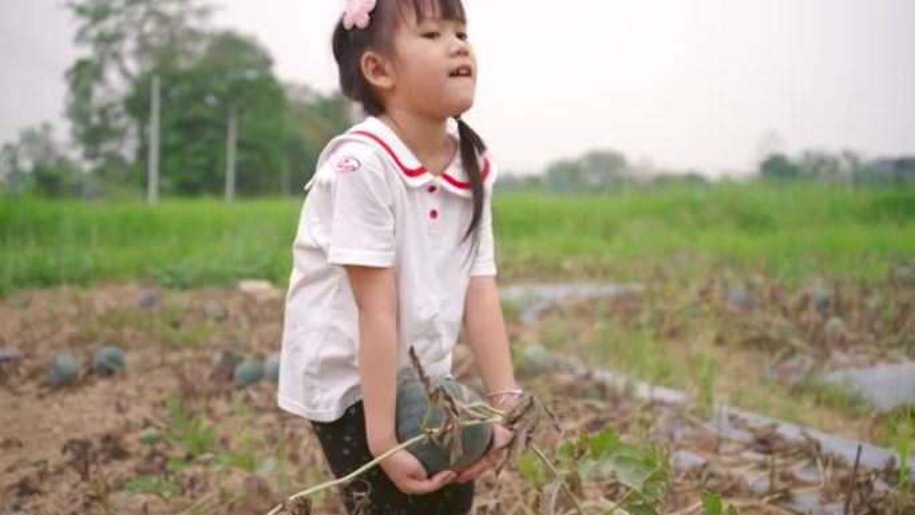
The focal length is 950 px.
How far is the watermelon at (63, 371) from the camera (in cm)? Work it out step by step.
Endpoints: (63, 352), (63, 384)
Real size ≈ 12.8 cm
Size in the image = 384 - 352 = 32 px
Depth = focal length * real size / size in the image = 950 * 12.8 / 32 = 380.0 cm
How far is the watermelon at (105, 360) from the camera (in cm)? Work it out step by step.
Endpoints: (91, 360), (124, 360)
Real size ≈ 13.9 cm
Size in the image = 124 - 91 = 33 px
Depth = focal length * real size / size in the image = 950 * 13.9 / 33 = 400.2 cm
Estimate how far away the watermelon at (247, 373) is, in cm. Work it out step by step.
Endpoints: (232, 372), (263, 372)
Real size ≈ 12.2 cm
Size in the image = 263 - 232 = 31 px
Depth = focal length * real size / size in the image = 950 * 12.2 / 31 = 373.9 cm
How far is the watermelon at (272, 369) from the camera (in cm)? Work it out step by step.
Endpoints: (274, 352), (271, 382)
Real size ≈ 11.7 cm
Size in the image = sqrt((274 - 271)^2 + (382 - 352)^2) = 30 px
Depth = focal length * real size / size in the image = 950 * 11.7 / 30 = 370.5 cm
